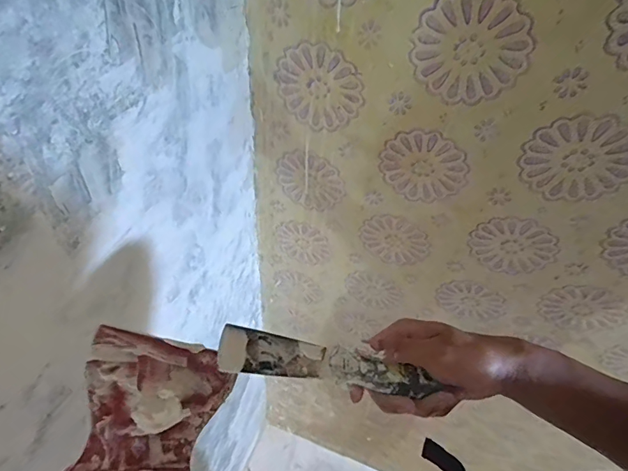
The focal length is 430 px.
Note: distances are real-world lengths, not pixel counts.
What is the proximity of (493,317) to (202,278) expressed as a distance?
463 mm

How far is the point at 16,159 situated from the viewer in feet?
0.83

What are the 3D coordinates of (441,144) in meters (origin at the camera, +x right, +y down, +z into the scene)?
(0.144, -0.103, 0.486)

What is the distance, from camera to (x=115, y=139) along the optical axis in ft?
1.07

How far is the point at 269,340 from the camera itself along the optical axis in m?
0.35

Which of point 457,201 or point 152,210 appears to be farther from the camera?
point 457,201

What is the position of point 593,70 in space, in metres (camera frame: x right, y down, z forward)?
(0.239, -0.141, 0.368)

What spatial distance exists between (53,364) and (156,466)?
13.1 centimetres

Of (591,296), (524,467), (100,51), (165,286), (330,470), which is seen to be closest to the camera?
(100,51)

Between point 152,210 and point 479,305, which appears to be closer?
point 152,210

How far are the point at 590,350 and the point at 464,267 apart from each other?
0.827ft

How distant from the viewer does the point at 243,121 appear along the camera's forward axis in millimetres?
547

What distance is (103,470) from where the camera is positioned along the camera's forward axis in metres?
0.28

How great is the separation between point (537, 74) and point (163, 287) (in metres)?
0.44

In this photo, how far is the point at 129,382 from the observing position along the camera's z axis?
0.28m

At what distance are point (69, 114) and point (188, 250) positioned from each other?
27.0 cm

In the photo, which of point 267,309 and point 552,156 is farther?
point 267,309

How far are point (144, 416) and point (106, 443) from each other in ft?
0.08

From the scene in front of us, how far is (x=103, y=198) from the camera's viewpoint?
33.9 cm

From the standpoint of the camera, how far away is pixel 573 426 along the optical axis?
0.39 m

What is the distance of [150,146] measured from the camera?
0.38 meters

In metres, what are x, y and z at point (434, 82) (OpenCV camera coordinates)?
(0.121, -0.153, 0.433)

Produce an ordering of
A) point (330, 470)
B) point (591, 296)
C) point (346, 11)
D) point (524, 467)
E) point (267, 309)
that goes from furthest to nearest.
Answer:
point (330, 470) → point (524, 467) → point (267, 309) → point (591, 296) → point (346, 11)
